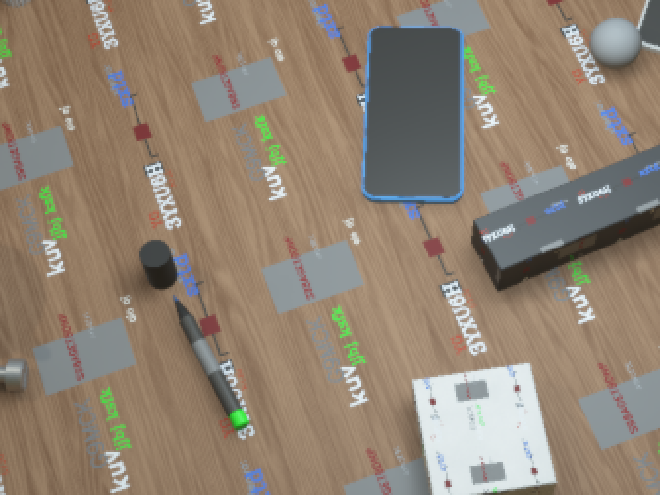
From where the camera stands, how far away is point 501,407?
0.98m

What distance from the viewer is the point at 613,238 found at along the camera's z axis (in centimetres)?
104.9

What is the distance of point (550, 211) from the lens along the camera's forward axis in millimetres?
1031

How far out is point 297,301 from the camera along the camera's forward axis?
3.444 feet

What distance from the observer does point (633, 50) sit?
3.597 feet

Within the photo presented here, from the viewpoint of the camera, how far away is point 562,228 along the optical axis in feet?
3.36
